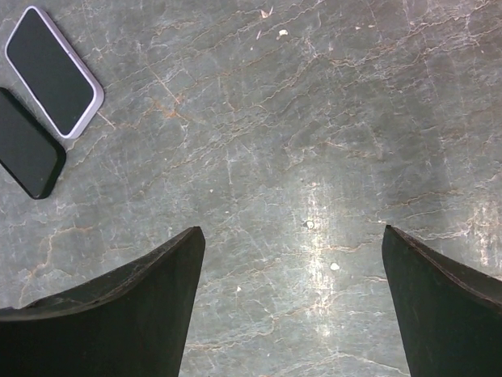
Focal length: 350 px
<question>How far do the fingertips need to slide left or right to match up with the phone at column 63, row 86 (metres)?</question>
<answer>left: 0.255 m</answer>
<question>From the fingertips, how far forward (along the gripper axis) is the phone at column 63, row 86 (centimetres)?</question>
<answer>approx. 25.6 cm</answer>
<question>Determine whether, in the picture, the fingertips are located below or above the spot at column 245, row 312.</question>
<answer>above</answer>
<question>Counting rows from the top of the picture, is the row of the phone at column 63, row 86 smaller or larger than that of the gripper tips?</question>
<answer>smaller</answer>
